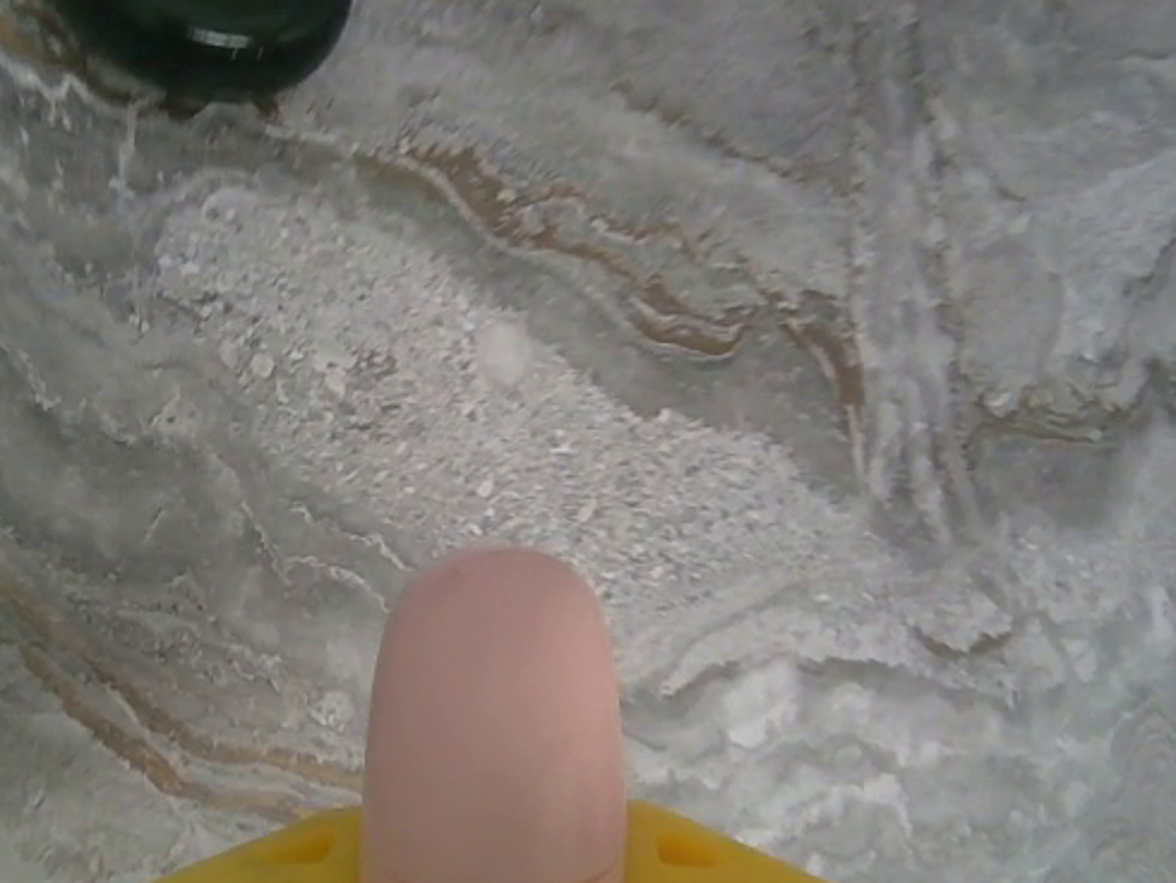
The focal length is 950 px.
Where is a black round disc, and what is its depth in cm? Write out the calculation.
Position in the image: (212, 17)
Endpoints: (66, 16), (346, 16)
Span in the image = 346 − 66 = 280 px
Real span ≈ 4.4 cm
Distance = focal length × real span ÷ span in the image = 950 × 4.4 ÷ 280 = 14.9 cm
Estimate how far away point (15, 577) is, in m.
0.134
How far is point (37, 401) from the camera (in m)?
0.139
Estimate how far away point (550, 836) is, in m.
0.065
